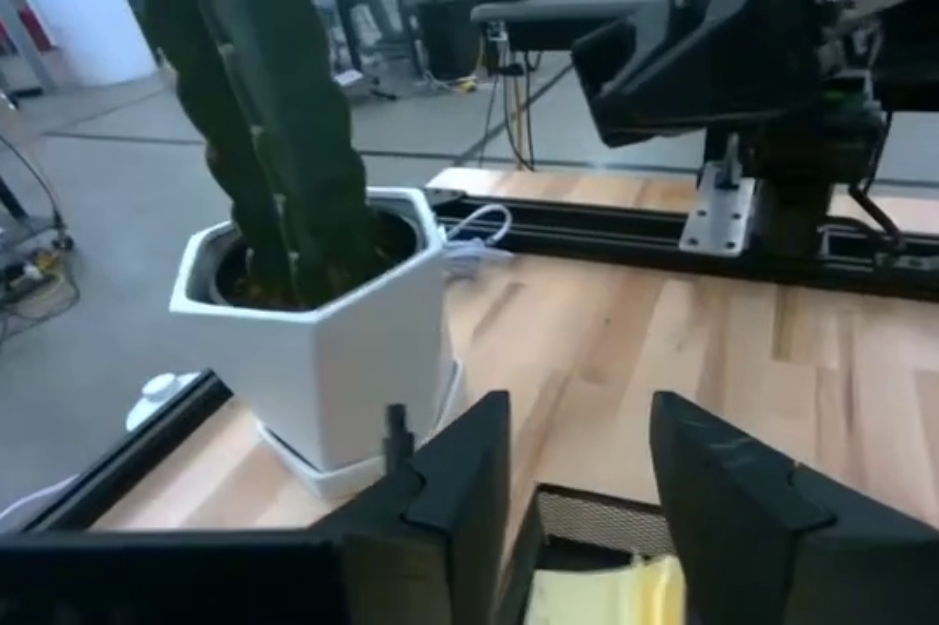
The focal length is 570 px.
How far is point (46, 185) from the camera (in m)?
2.845
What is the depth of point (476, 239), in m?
0.488
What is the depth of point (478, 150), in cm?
311.2
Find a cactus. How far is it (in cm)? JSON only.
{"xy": [244, 49], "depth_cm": 21.6}
